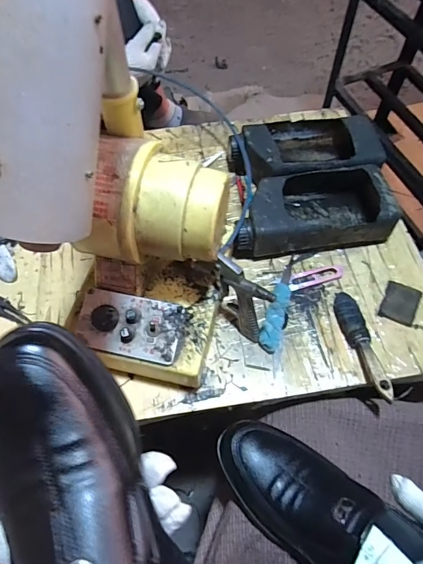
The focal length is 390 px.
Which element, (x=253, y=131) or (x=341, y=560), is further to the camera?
(x=253, y=131)

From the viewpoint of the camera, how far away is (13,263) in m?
0.55

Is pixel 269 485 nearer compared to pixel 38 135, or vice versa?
pixel 38 135

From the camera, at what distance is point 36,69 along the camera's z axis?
19.2 centimetres

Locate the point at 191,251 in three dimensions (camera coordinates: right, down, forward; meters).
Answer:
(-0.020, -0.029, 0.376)

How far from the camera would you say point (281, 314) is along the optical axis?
0.50 metres

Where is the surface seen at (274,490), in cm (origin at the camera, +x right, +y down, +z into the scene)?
(6.1, 20.1, 37.5)

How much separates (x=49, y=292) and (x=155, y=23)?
0.69 m

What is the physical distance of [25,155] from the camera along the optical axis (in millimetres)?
208

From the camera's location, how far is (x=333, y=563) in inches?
12.90

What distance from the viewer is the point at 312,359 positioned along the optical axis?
480mm

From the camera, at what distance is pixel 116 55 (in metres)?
0.32

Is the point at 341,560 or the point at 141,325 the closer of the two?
the point at 341,560

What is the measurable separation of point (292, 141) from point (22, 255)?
0.47 meters

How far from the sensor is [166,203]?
1.145 feet

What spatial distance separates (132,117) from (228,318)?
0.879ft

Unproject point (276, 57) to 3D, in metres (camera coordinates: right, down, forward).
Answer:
(0.280, -0.969, 1.676)

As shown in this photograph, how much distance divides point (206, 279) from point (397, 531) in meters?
0.32

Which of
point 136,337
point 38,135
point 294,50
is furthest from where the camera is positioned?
point 294,50

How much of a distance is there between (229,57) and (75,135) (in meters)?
1.74

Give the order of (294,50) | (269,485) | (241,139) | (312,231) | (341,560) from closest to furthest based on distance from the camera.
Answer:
1. (341,560)
2. (269,485)
3. (312,231)
4. (241,139)
5. (294,50)

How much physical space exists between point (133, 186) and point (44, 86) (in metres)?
0.15

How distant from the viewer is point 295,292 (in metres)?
0.53
